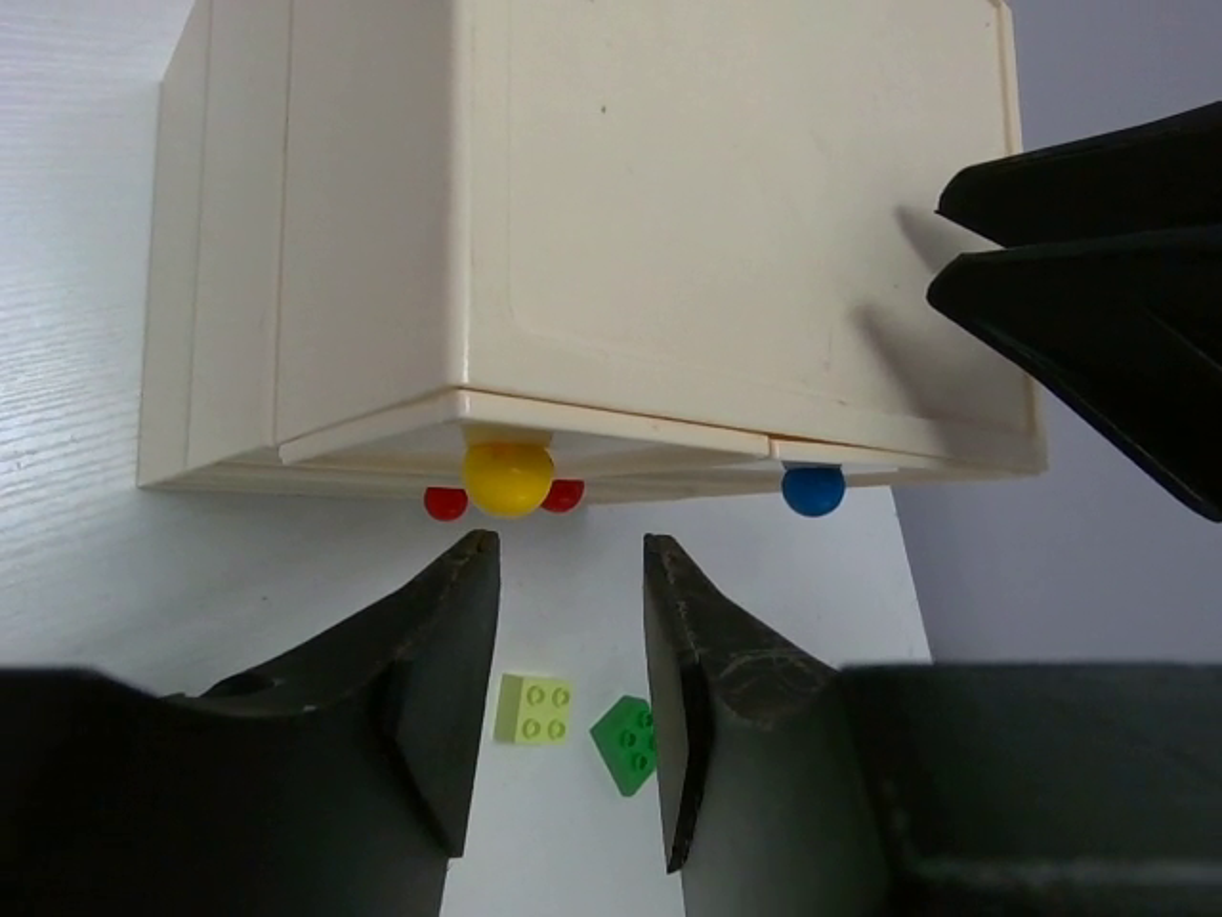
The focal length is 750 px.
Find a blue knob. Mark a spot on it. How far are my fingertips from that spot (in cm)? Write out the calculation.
Where the fingertips would meet: pixel (569, 550), depth ≈ 14.9 cm
Blue knob: pixel (812, 488), depth ≈ 22.6 cm
Ahead = object depth - fingertip depth = 22.6 - 14.9 = 7.7 cm
Right of the fingertips ≈ 7.0 cm
Down from the fingertips ≈ -1.0 cm
Total distance = √(ahead² + right² + down²) = √(7.7² + 7.0² + (-1.0)²) = 10.5 cm
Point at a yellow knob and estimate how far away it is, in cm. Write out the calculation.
Pixel: (506, 476)
Edge pixels: (464, 480), (550, 480)
Span in pixels = 550 - 464 = 86 px
Actual span ≈ 1.7 cm
Depth = focal length × actual span / span in pixels = 750 × 1.7 / 86 = 14.8 cm
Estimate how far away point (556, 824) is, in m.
0.399
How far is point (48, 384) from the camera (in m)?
0.271
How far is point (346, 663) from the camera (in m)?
0.082
